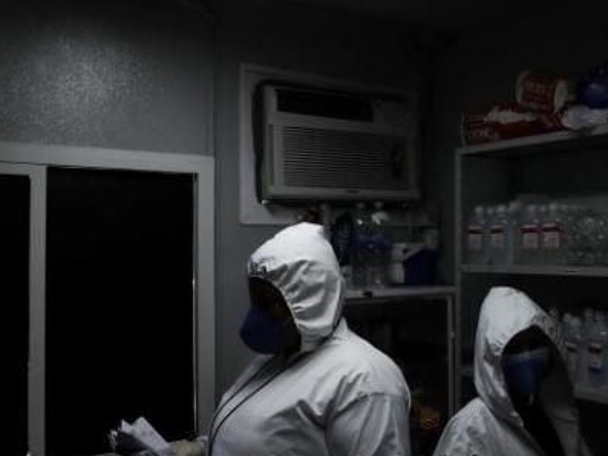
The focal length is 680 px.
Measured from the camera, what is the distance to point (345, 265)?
8.87 ft

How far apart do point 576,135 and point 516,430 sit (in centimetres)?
97

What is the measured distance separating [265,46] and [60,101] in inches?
31.5

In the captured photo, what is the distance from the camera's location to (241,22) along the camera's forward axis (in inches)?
104

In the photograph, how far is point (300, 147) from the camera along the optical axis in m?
2.69

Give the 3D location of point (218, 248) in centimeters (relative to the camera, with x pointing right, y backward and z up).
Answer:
(-31, -257, -8)

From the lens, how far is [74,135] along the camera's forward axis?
233 cm

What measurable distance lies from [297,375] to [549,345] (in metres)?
0.71

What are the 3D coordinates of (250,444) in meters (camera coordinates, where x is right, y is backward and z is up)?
(-0.13, -1.74, -0.56)

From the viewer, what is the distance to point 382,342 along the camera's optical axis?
2.77 m

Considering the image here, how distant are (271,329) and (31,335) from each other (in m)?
0.87

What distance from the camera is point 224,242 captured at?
258 cm

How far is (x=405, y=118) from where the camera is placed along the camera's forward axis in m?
2.98

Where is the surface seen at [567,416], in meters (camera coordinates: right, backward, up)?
(0.78, -1.91, -0.56)

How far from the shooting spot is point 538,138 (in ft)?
7.42

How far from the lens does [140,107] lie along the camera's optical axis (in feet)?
8.02
